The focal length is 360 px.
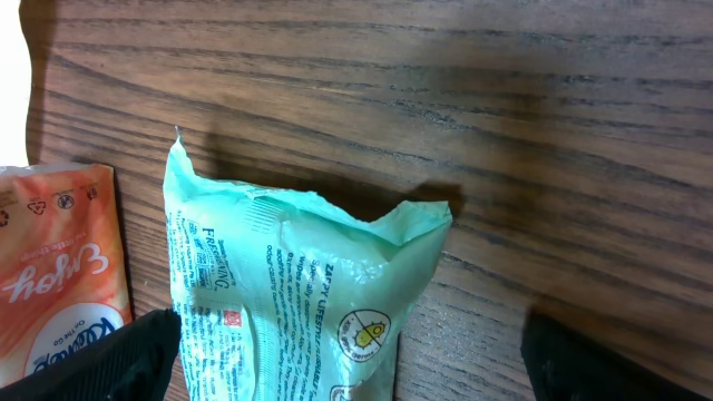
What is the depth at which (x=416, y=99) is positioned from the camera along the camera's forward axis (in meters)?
0.091

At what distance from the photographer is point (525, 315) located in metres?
0.096

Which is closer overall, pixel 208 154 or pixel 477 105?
pixel 477 105

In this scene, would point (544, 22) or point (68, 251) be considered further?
point (68, 251)

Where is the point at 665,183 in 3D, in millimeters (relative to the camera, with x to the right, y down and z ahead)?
(68, -3, 78)

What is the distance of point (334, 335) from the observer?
8.2 centimetres

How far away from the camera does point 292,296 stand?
8.5 cm

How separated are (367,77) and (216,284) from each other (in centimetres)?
6.7

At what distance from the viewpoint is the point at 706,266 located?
8.0 cm

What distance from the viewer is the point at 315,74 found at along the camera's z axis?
0.098 metres

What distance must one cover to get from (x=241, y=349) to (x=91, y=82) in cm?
10.5

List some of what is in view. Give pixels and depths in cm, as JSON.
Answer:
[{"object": "green packet", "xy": [289, 291], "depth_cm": 8.5}]

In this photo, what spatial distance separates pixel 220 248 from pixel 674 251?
0.107 meters

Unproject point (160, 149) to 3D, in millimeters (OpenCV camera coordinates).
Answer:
(-65, -17, 122)

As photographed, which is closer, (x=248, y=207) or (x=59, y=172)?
(x=248, y=207)

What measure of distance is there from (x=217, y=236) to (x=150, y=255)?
0.212 feet

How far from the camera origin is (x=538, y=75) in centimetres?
8.1

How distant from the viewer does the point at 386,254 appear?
7.7cm
